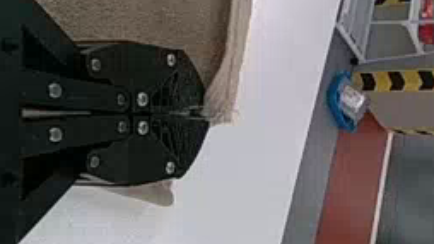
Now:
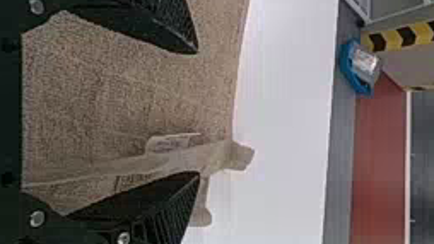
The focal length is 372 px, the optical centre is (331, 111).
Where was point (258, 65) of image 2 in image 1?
[245, 107]
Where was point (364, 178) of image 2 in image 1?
[333, 211]
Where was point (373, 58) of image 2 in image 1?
[361, 96]
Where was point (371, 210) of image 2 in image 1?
out of view
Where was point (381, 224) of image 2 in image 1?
out of view
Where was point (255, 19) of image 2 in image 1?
[250, 67]
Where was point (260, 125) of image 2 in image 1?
[237, 160]
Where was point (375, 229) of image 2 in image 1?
out of view
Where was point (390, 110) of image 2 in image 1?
[370, 148]
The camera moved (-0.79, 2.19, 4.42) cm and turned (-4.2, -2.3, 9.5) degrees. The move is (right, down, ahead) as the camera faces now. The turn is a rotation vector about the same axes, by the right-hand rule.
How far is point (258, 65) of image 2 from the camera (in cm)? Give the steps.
Same point in image 1: (245, 107)
Lens distortion: small
Corrected for the turn = (245, 107) rotated by (4.2, 2.3, -9.5) degrees = (259, 93)
Parallax in y = 93 - 65 = 28 px
Pixels from centre = 93 - 111 = -18 px
Depth = (focal length * move down - pixels from centre * move ahead) / parallax = (372 * 2.19 - (-18) * 4.42) / 28 = (814.68 - (-79.56)) / 28 = 894.24 / 28 = 31.9 cm
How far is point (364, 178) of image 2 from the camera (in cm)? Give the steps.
Same point in image 1: (333, 211)
Lens distortion: small
Corrected for the turn = (333, 211) rotated by (4.2, 2.3, -9.5) degrees = (362, 180)
Parallax in x = 362 - 364 = -2 px, too small to triangulate
Estimated depth ≈ 226.0 cm
